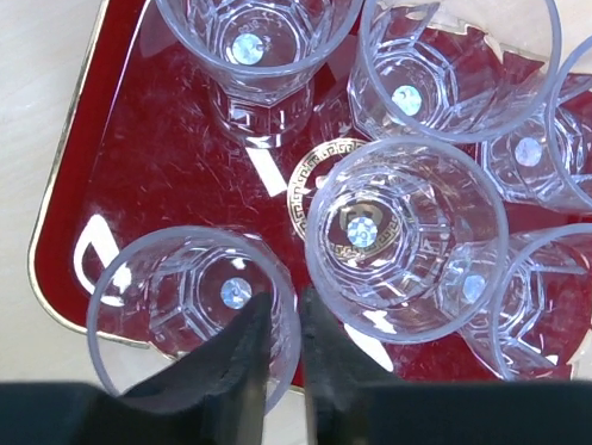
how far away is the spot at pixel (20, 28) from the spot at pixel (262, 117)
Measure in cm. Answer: 11.2 centimetres
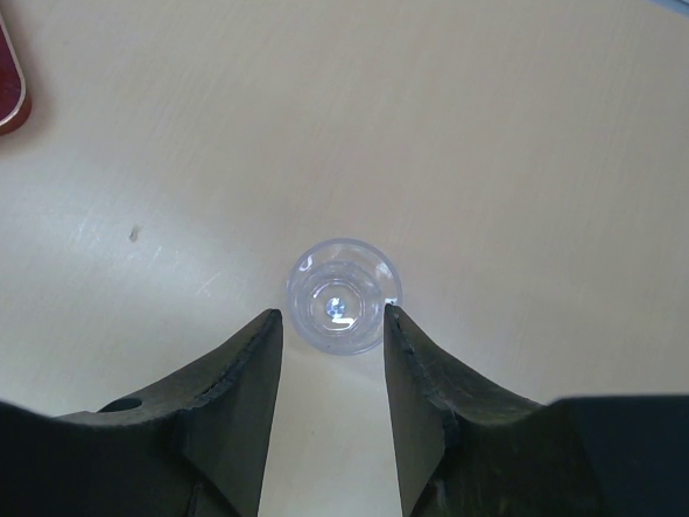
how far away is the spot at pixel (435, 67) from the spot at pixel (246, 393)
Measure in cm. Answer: 33.7 centimetres
